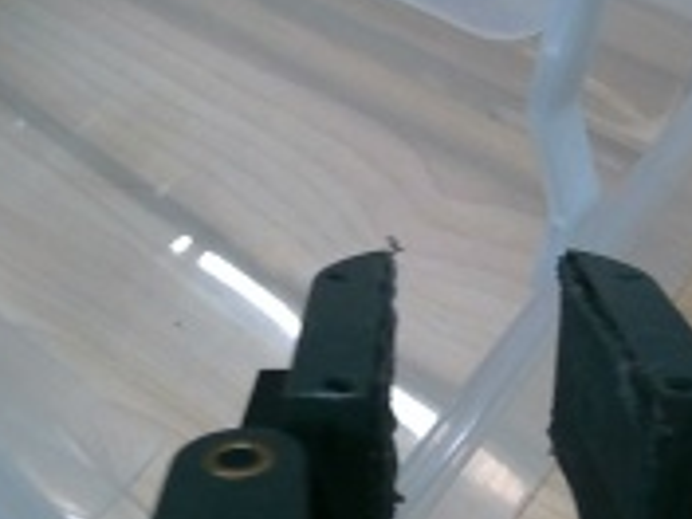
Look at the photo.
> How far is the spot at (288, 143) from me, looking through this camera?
It's 0.298 meters away.
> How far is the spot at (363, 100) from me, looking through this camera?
It's 0.300 meters away.
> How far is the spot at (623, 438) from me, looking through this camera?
It's 0.078 meters away.
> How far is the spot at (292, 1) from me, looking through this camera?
It's 0.336 meters away.
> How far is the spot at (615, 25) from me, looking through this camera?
It's 0.293 meters away.
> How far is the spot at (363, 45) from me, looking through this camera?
It's 0.315 meters away.
